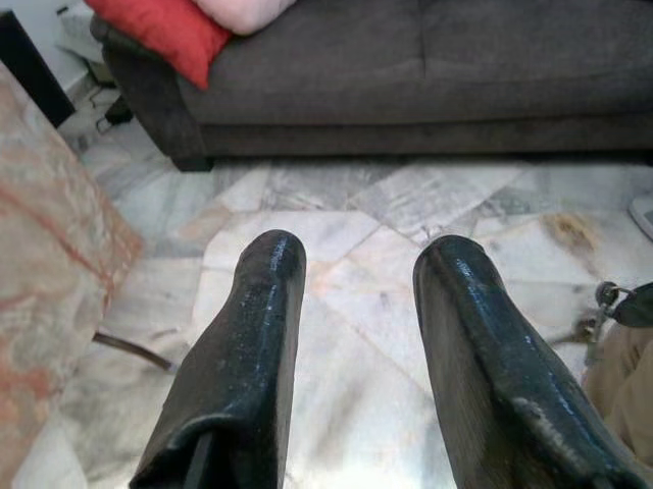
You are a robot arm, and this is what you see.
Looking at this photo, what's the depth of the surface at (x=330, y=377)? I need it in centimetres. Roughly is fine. approx. 95 cm
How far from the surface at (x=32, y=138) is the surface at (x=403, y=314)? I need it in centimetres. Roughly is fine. approx. 85 cm
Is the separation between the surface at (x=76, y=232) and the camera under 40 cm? no
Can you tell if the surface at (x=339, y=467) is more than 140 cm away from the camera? no
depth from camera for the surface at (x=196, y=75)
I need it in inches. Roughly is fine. approx. 45 in
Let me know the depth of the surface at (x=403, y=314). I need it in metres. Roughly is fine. approx. 1.03 m
